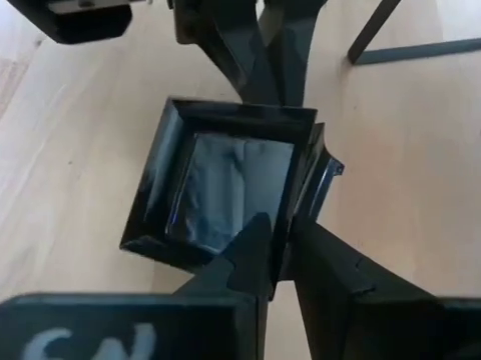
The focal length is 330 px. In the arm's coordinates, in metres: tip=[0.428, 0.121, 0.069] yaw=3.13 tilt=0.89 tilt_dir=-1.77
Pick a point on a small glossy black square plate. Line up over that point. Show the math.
Small glossy black square plate: at (220, 190)
Where the gripper would land: (279, 236)
Gap right in the image ≈ -0.020 m
Gap up in the image ≈ 0.017 m
Image right, in the arm's axes = (cos(yaw), sin(yaw)) = (cos(3.13), sin(3.13)) = (-1.000, 0.012)
Image up, in the arm's axes = (-sin(yaw), cos(yaw)) = (-0.012, -1.000)
Move = gap right · image right + gap up · image up = -0.020 · (-1.000, 0.012) + 0.017 · (-0.012, -1.000) = (0.020, -0.017) m
Goal = tip + move = (0.428, 0.121) + (0.020, -0.017) = (0.448, 0.104) m
Distance to move = √(0.020² + (-0.017)²) = 0.026 m
Lined up before moving (within 0.02 m)? 0.026 ≥ 0.02, so no
